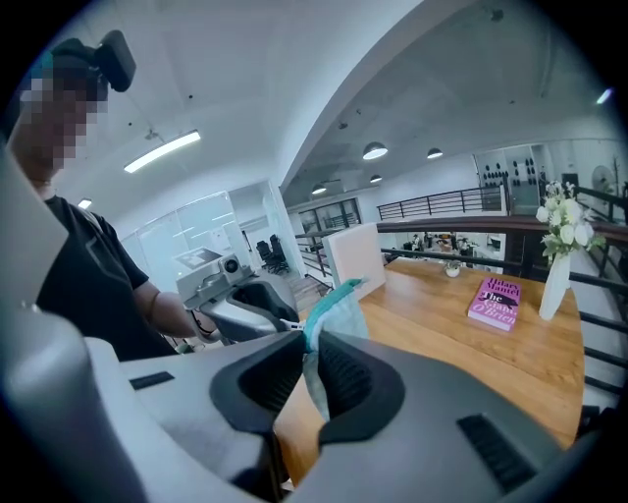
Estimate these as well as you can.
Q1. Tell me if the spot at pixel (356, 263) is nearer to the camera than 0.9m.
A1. Yes

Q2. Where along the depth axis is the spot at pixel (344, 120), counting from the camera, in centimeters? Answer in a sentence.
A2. The range from the camera to the spot at pixel (344, 120) is 232.5cm.

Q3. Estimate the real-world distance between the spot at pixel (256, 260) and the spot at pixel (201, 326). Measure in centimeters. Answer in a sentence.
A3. Measured in 3D, the distance from the spot at pixel (256, 260) to the spot at pixel (201, 326) is 529.2cm.

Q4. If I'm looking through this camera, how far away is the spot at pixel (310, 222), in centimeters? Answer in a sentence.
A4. From where the picture was taken, the spot at pixel (310, 222) is about 582.7cm away.

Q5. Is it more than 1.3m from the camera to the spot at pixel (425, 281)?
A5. No

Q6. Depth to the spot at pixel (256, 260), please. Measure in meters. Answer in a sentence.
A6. The camera is separated from the spot at pixel (256, 260) by 5.097m.

